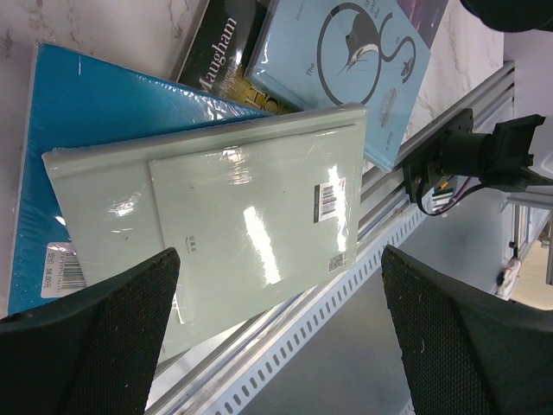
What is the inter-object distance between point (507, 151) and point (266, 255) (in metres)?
0.354

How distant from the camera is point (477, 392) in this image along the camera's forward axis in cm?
7.5

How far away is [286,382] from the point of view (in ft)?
1.267

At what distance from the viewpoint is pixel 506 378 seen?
6.5 cm

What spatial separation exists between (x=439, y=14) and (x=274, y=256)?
37.3 centimetres

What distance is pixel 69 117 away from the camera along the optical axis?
17.0 centimetres

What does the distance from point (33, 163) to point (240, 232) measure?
0.122 meters

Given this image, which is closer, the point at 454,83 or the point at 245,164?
the point at 245,164

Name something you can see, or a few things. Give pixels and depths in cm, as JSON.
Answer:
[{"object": "pale green book", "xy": [233, 217], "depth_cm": 22.5}, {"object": "light blue book", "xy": [354, 60], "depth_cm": 31.2}, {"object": "black book", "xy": [220, 52], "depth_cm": 24.1}, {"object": "bright blue book", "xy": [104, 103], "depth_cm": 17.7}]

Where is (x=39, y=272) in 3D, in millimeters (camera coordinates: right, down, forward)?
(-136, 36, 187)

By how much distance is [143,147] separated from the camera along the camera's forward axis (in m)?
0.180

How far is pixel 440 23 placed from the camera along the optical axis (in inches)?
17.81

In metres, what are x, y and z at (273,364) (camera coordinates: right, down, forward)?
(-0.009, 0.169, 0.367)

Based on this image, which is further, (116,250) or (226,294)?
(226,294)

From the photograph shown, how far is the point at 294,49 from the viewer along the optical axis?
265 millimetres

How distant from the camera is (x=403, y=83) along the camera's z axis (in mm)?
369

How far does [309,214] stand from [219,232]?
7.6 centimetres

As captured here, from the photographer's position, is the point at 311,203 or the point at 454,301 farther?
the point at 311,203
